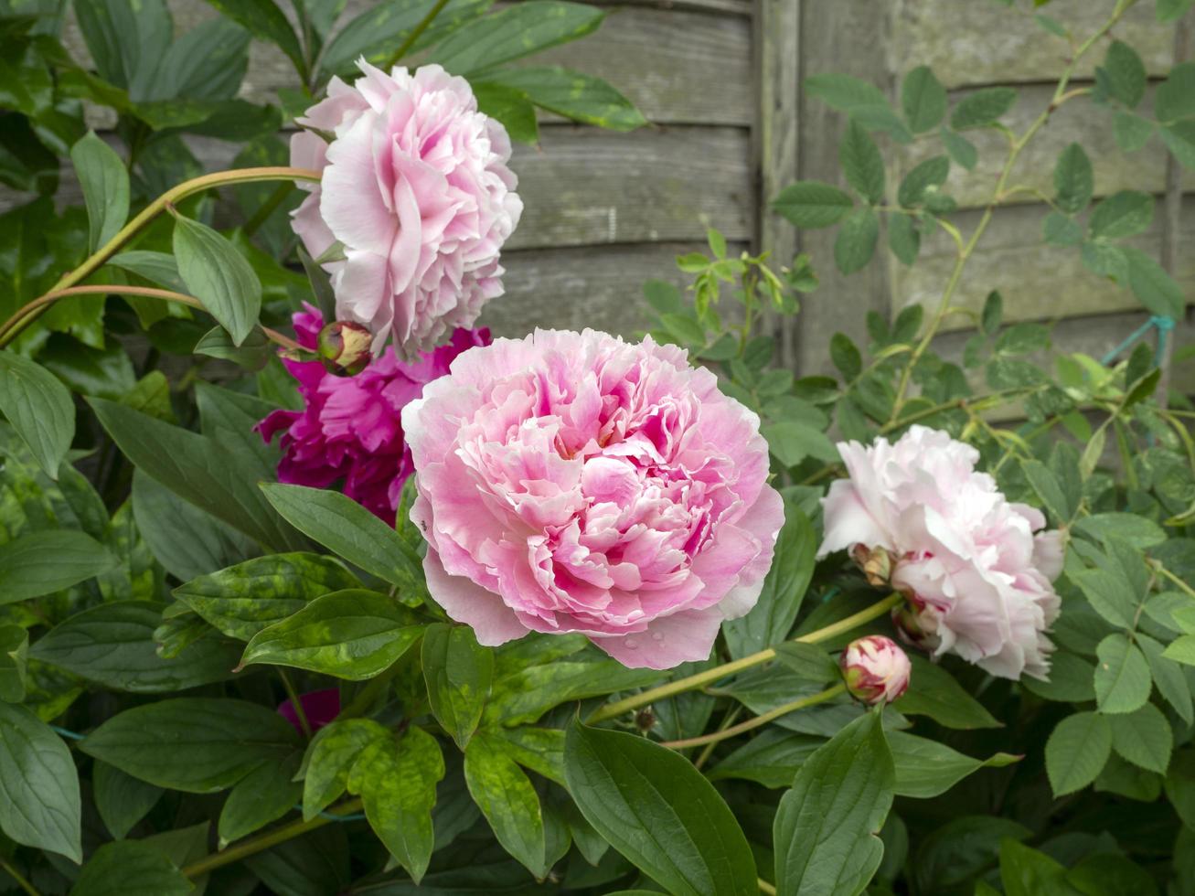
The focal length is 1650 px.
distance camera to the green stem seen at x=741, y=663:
70.0 cm
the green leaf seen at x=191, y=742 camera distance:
69.2 cm
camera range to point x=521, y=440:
56.1 cm
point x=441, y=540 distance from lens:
55.8 cm
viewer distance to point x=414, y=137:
68.0 cm
